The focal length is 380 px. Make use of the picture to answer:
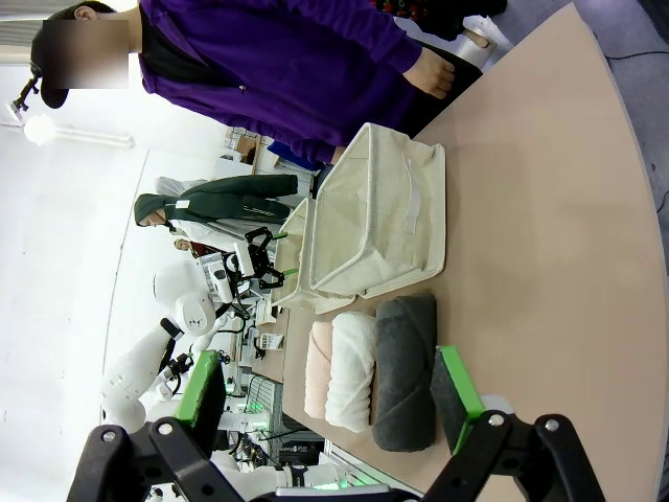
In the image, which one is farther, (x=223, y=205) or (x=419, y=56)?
(x=223, y=205)

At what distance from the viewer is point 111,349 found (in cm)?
474.7

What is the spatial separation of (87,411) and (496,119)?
5638 mm

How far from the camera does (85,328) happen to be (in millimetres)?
4588

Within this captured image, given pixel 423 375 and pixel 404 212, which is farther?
pixel 404 212

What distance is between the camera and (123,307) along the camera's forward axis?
503.4 cm

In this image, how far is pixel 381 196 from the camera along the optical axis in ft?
1.681

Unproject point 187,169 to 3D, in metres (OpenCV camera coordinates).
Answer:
(-2.371, -1.420, 5.655)

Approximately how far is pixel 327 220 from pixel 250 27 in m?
0.414

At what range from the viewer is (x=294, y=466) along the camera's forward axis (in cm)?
102.1

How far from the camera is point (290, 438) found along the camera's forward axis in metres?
2.005

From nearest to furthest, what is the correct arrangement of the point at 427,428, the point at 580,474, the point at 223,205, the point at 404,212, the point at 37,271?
the point at 580,474 < the point at 427,428 < the point at 404,212 < the point at 223,205 < the point at 37,271

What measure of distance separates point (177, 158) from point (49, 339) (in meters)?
3.449

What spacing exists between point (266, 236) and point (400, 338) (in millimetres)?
512

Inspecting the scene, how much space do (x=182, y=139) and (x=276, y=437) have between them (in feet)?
14.929

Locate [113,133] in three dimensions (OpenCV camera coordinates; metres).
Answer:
(-3.377, -1.904, 4.864)

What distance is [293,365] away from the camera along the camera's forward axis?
118.8cm

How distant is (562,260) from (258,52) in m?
0.583

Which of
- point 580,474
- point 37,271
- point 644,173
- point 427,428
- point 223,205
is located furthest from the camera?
point 37,271

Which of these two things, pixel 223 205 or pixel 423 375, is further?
pixel 223 205

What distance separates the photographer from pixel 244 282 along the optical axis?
2.894 ft

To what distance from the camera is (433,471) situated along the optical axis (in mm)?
454

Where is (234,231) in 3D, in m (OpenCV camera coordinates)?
(-0.566, -0.151, 2.073)
